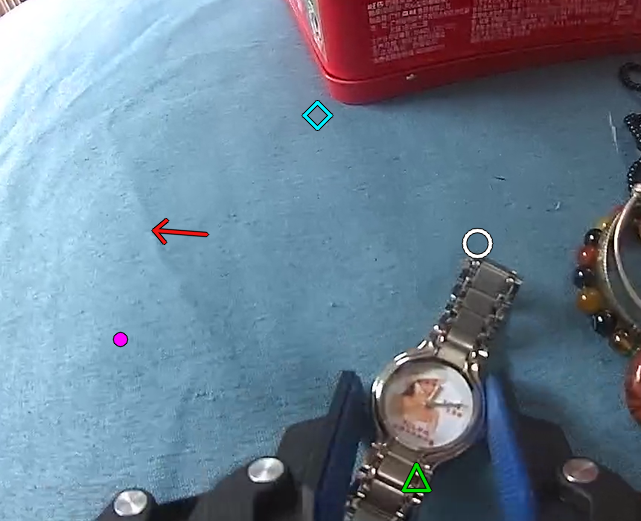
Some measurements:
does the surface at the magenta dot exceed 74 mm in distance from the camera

Yes

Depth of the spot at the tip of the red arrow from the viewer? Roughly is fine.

Approximately 170 mm

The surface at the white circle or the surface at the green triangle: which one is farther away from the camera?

The surface at the white circle

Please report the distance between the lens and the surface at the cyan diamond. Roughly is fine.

Approximately 189 mm

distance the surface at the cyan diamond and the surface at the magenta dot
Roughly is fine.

Approximately 118 mm

